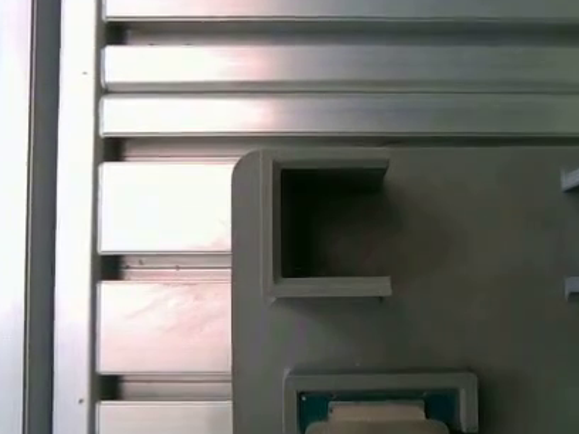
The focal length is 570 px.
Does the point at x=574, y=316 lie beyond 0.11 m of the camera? Yes
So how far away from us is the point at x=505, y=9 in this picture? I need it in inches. 7.6 in
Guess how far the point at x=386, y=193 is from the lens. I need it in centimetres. 18.2 cm
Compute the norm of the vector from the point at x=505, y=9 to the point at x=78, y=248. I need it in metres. 0.166 m
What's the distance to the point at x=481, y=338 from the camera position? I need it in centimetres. 17.4 cm
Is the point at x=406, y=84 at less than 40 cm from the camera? Yes
